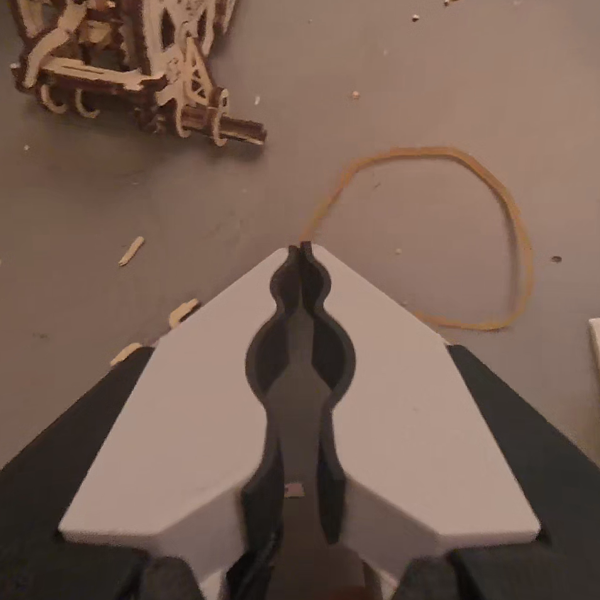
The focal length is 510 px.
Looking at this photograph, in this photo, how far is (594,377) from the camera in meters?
0.136

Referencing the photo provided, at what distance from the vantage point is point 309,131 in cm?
16.4

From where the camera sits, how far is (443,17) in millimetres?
163

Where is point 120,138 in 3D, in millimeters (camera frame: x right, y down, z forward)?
(-62, -56, 176)

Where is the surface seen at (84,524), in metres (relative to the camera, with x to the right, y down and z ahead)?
(-0.027, 0.028, 0.065)

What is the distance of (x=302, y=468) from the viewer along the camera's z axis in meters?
0.144

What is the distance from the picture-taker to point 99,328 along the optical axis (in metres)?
0.164

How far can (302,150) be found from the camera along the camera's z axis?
16.3 cm

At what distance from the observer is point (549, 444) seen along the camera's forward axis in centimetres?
7.6

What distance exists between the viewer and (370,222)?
155 mm

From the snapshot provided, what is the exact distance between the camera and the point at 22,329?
0.552ft
